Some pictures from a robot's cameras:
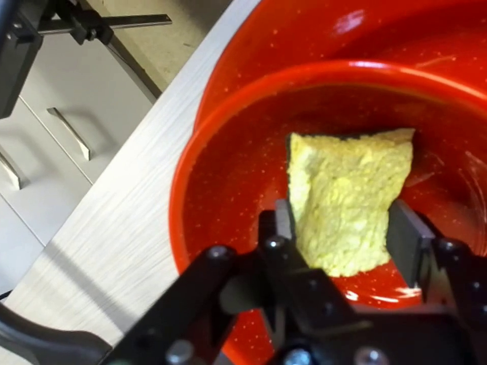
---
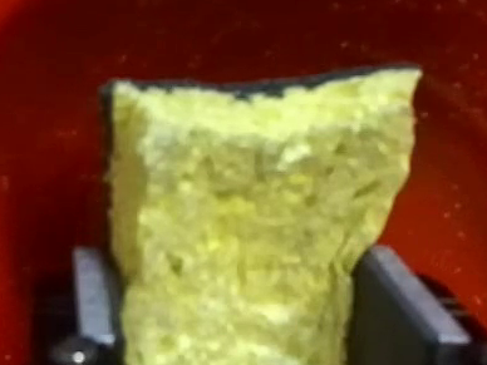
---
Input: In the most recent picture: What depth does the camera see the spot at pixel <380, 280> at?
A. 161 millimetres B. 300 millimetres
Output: A
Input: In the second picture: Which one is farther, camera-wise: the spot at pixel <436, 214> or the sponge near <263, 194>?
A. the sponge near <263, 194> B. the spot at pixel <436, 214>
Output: B
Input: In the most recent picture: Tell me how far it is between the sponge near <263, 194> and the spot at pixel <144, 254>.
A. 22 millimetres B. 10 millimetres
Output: A
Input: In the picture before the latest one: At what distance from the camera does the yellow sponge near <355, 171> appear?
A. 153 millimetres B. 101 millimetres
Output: A
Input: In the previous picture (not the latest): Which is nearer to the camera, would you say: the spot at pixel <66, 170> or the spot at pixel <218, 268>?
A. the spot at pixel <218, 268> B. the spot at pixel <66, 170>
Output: A
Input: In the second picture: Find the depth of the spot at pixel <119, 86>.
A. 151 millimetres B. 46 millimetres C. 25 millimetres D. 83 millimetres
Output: A
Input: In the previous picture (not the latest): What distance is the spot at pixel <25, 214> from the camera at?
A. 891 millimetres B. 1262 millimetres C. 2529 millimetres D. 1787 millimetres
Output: A
